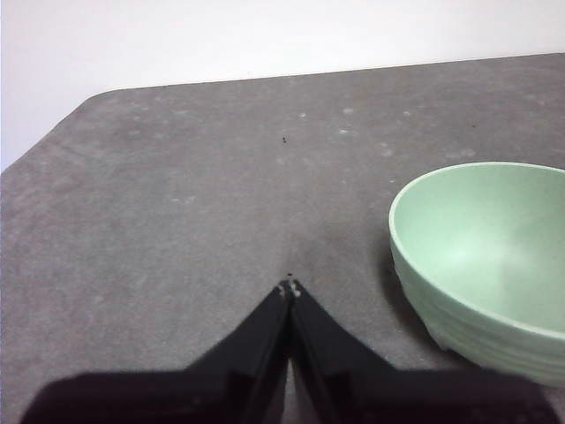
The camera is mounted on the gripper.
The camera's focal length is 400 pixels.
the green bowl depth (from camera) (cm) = 29
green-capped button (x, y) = No green-capped button in this image
